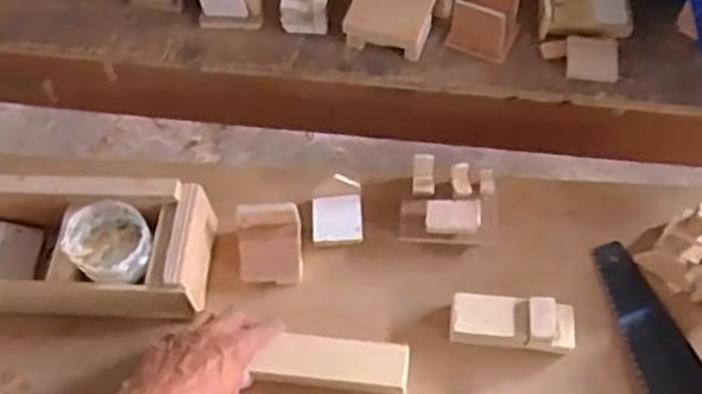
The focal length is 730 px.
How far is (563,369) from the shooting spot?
0.642 meters

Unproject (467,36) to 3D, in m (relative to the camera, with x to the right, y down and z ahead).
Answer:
(0.122, -0.169, 0.762)

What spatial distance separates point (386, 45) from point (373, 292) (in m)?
0.266

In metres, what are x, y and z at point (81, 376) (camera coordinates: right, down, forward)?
(-0.244, 0.163, 0.668)

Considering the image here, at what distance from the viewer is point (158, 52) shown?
0.791 meters

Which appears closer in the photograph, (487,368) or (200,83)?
(487,368)

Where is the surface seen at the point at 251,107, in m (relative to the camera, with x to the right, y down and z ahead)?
(-0.136, -0.122, 0.995)

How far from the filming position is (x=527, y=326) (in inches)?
24.84

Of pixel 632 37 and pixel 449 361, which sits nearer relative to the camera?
pixel 449 361

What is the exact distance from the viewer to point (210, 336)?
0.566m

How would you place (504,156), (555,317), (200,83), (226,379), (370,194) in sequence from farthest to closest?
(504,156) > (200,83) > (370,194) > (555,317) > (226,379)

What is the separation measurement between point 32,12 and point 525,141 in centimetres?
61.4

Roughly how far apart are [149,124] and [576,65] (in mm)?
1175

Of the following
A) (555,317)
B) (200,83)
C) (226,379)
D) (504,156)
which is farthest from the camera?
(504,156)

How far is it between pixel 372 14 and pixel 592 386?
16.59 inches

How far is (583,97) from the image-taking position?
747 millimetres

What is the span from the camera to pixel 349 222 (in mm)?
702

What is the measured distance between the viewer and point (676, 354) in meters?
0.643

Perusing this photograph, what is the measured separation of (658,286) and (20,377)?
0.587 meters

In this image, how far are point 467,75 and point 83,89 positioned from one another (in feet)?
1.712

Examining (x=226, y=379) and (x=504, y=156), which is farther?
(x=504, y=156)

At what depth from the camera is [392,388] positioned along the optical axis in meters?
0.627

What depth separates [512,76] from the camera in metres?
0.754
